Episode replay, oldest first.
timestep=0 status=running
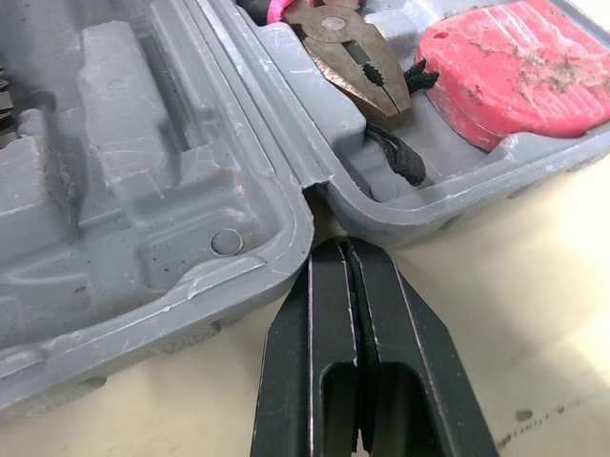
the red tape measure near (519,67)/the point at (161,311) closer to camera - the point at (161,311)
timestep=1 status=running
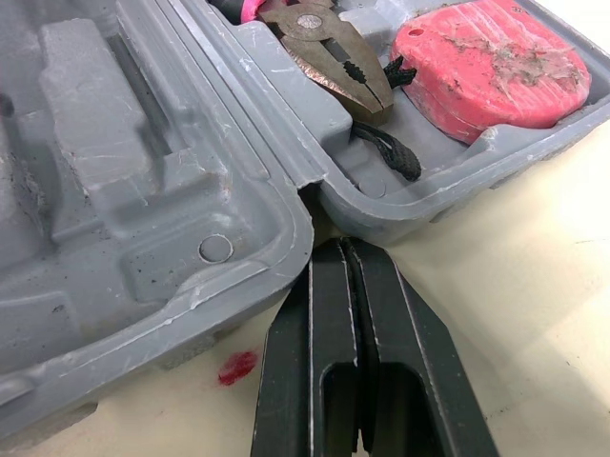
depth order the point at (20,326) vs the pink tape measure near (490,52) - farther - the pink tape measure near (490,52)
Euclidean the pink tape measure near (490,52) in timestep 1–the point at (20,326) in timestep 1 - 14.5 centimetres
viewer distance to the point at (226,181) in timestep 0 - 10.3 centimetres
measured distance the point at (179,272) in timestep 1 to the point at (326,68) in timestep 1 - 7.2 centimetres
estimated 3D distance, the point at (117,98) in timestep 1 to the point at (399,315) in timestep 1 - 8.9 centimetres
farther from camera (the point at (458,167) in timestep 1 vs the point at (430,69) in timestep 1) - the point at (430,69) in timestep 1
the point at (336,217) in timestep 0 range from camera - 9.8 centimetres
